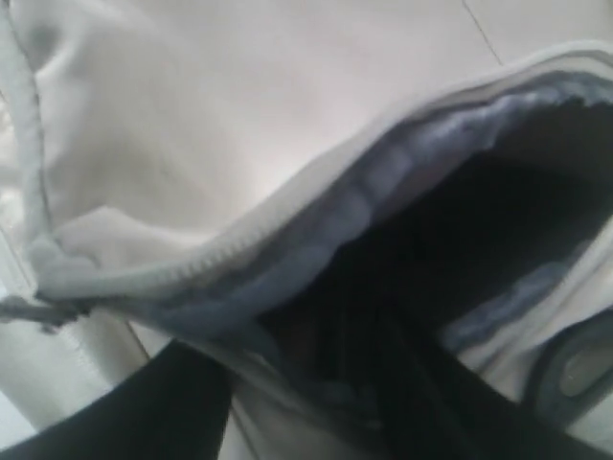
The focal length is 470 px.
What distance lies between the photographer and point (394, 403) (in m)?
0.099

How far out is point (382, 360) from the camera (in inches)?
4.26

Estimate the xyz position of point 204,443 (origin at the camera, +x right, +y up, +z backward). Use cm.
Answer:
(-1.9, -4.4, -8.9)

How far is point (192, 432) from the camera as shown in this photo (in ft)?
0.262

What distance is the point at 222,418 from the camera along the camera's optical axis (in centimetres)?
10.3

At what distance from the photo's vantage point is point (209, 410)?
3.59 inches

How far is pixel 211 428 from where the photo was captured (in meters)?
0.094

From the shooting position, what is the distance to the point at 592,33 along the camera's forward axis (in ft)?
0.753

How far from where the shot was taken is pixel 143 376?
8.1 centimetres

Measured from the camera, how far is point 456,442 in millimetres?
65

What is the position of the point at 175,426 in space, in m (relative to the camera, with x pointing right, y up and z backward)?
(-0.018, -0.030, -0.066)

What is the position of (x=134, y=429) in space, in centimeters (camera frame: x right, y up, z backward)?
(-2.3, -3.0, -6.5)
